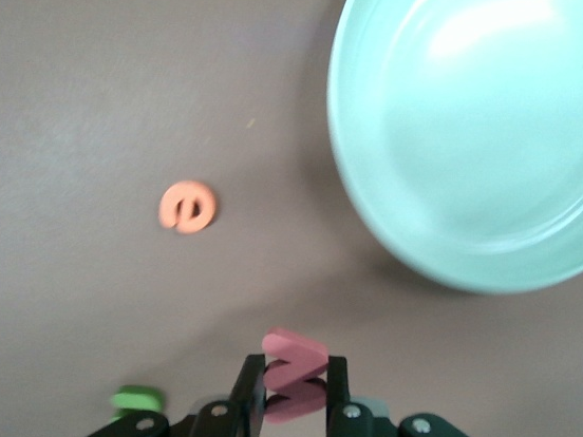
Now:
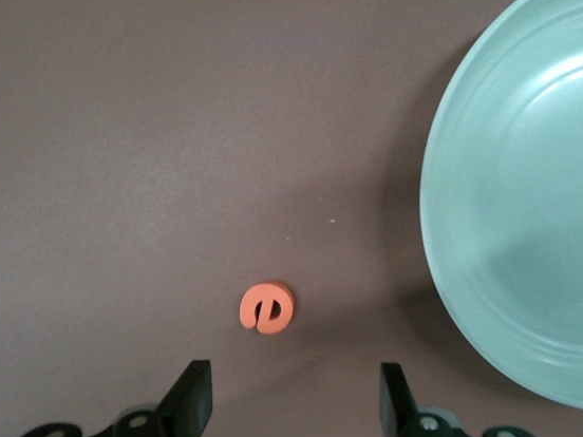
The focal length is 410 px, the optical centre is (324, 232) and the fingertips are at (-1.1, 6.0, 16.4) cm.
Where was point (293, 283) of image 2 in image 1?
[213, 182]
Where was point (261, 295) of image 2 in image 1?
[182, 194]
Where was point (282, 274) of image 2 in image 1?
[202, 175]
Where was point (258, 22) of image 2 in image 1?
out of view
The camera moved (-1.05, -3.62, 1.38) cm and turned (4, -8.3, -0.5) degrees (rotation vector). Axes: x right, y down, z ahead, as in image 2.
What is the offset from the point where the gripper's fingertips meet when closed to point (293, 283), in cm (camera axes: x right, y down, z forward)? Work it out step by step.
In image 1: (213, 182)
Lens distortion: small
With the camera's turn undone = (213, 182) rotated by (-4, 8.3, 0.5) degrees = (276, 211)
Disparity in y = 211 - 283 = -72 px
Pixels from centre = 211 - 232 = -21 px
Depth = (focal length · move down - pixels from centre · move ahead) / disparity = (410 · (-3.62) - (-21) · 1.38) / (-72) = (-1484.2 - (-28.98)) / (-72) = -1455.22 / (-72) = 20.2 cm
Right of the camera = (x - centre x) · depth / focal length = (293 - 324) · 20.2 / 410 = -1.5 cm
Down from the camera = (y - centre y) · depth / focal length = (283 - 232) · 20.2 / 410 = 2.5 cm
From the fingertips = (right, down, depth) - fingertips = (-1.5, 2.5, 20.2) - (-1.1, 6.0, 16.4) = (-0.4, -3.5, 3.8) cm
If I closed now, would that point be between the fingertips? no
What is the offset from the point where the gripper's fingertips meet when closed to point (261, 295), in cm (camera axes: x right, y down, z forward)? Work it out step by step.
In image 1: (182, 194)
Lens distortion: small
With the camera's turn undone = (182, 194) rotated by (-4, 8.3, 0.5) degrees = (246, 223)
Disparity in y = 223 - 295 = -72 px
Pixels from centre = 223 - 232 = -9 px
Depth = (focal length · move down - pixels from centre · move ahead) / disparity = (410 · (-3.62) - (-9) · 1.38) / (-72) = (-1484.2 - (-12.42)) / (-72) = -1471.78 / (-72) = 20.4 cm
Right of the camera = (x - centre x) · depth / focal length = (261 - 324) · 20.4 / 410 = -3.1 cm
Down from the camera = (y - centre y) · depth / focal length = (295 - 232) · 20.4 / 410 = 3.1 cm
From the fingertips = (right, down, depth) - fingertips = (-3.1, 3.1, 20.4) - (-1.1, 6.0, 16.4) = (-2.0, -2.9, 4.0) cm
If I closed now, would that point be between the fingertips? no
